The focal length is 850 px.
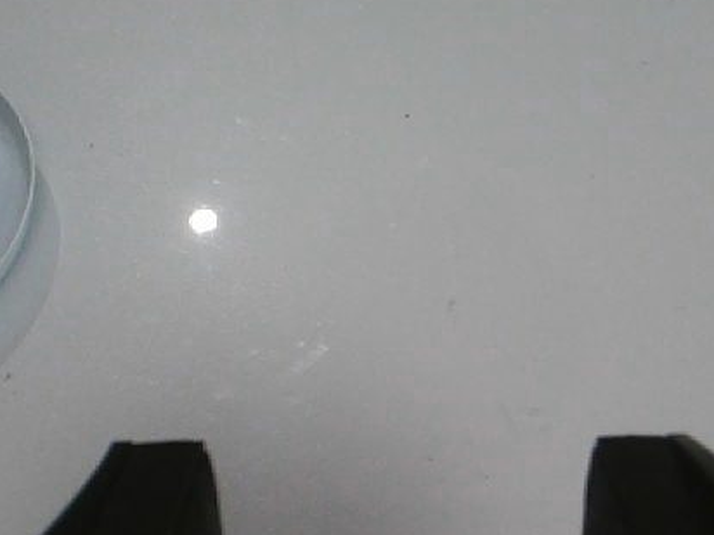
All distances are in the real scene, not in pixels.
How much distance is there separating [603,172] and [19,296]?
290 mm

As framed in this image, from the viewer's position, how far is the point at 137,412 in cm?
37.4

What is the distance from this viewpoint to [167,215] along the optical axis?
0.421 meters

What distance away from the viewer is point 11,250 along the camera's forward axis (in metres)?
0.393

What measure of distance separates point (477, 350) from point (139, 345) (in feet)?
0.502

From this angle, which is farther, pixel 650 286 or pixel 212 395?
pixel 650 286

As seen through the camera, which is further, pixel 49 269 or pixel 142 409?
pixel 49 269

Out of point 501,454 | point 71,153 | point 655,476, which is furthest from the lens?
point 71,153

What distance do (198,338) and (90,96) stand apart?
0.510 feet

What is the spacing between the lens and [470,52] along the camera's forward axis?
471 millimetres

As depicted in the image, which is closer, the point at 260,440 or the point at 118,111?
the point at 260,440

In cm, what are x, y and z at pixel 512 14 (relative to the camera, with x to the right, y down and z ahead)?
(8.8, -14.4, 48.5)

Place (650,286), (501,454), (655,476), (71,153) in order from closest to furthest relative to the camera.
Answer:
(655,476) → (501,454) → (650,286) → (71,153)

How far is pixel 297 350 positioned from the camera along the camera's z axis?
38.7cm

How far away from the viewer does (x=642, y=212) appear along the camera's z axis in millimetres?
422

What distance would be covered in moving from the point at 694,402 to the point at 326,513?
0.169 metres

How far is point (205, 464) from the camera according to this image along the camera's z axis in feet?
0.356

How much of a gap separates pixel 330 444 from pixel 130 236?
0.466 feet

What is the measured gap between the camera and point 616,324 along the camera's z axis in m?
0.393

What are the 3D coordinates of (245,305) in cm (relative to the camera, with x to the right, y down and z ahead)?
(-5.2, 1.8, 39.8)

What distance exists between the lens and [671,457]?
0.103 m

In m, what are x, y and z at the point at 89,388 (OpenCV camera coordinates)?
(-0.117, 0.053, 0.379)

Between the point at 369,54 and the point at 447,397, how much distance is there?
0.202 metres
